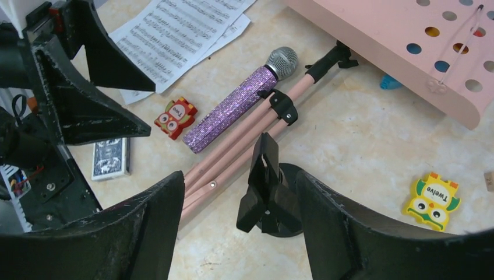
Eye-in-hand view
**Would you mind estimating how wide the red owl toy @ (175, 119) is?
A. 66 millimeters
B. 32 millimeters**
A. 66 millimeters

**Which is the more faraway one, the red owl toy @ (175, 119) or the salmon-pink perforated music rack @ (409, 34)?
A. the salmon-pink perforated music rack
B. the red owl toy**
B. the red owl toy

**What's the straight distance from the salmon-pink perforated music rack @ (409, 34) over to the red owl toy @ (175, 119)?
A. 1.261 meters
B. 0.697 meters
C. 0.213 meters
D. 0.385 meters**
D. 0.385 meters

